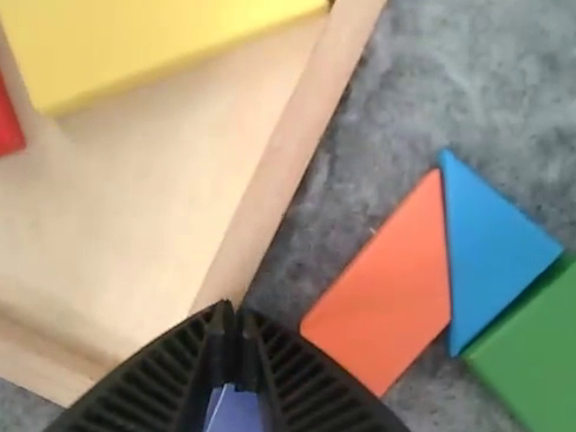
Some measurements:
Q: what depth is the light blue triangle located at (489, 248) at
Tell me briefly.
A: Its depth is about 120 mm.
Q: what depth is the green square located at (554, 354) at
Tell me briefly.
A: Its depth is about 121 mm.
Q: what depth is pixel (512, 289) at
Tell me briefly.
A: Its depth is about 121 mm.
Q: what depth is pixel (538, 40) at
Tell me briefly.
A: Its depth is about 124 mm.
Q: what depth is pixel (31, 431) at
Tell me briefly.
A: Its depth is about 136 mm.
